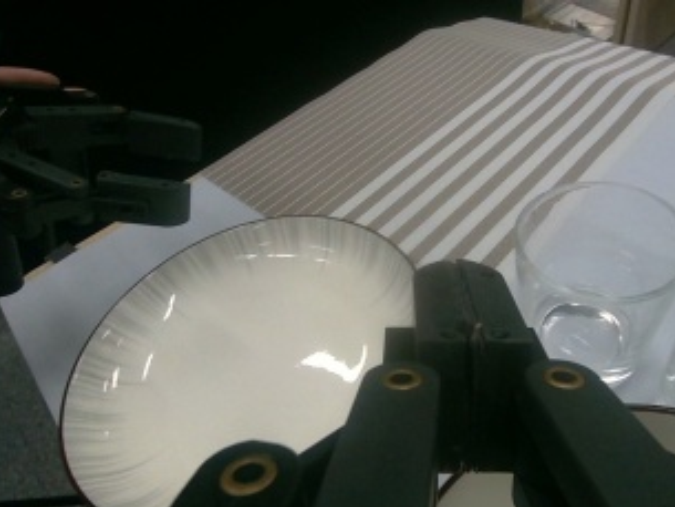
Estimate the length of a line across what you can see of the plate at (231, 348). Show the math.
True size ≈ 18.8 cm
Opposite edges: (62, 446), (410, 262)
Size in pixels = √((410 - 62)² + (446 - 262)²) = 394 px
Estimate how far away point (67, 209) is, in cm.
21.5
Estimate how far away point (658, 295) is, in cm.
18.3
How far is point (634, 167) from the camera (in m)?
0.361
